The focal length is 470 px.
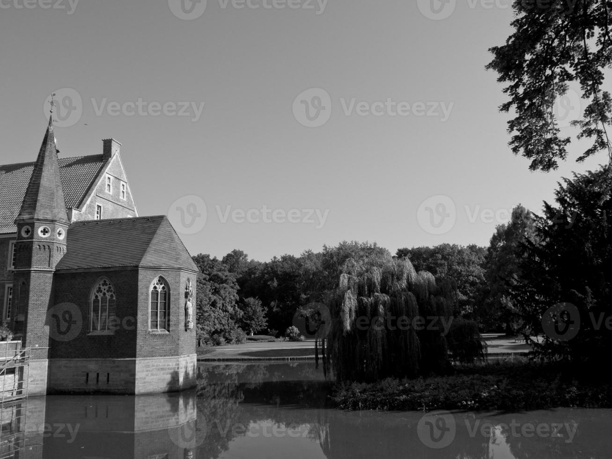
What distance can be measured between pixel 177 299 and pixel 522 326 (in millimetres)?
15577

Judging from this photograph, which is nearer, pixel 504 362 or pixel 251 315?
pixel 504 362

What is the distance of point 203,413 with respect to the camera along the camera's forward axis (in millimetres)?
17281

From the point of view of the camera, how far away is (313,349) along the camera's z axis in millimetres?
42938

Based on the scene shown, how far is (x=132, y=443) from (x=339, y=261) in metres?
41.1

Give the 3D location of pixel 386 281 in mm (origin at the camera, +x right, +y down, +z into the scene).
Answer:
(3432, 2205, 19859)

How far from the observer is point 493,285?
4456 centimetres

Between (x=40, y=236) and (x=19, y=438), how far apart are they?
1104 centimetres

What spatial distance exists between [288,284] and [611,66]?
60.9 metres

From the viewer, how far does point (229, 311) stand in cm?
4834

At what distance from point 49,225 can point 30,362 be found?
21.0 ft

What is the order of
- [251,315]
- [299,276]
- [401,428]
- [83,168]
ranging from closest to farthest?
[401,428], [83,168], [251,315], [299,276]

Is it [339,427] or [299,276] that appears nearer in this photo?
[339,427]

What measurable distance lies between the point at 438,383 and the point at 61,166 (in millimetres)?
27412

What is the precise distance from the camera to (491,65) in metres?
10.4

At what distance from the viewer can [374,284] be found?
1955 cm

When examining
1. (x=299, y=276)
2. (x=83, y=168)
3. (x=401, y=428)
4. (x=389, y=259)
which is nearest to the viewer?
(x=401, y=428)

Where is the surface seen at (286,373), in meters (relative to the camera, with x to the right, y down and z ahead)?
(-1.21, 8.83, 28.69)

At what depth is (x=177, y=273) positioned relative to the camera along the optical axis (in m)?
22.6

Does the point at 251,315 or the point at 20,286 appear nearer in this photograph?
the point at 20,286

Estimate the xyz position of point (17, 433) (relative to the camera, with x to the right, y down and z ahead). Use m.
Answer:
(-9.04, 6.39, 14.60)

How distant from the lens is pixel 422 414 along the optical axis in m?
15.7

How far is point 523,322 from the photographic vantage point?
1973cm
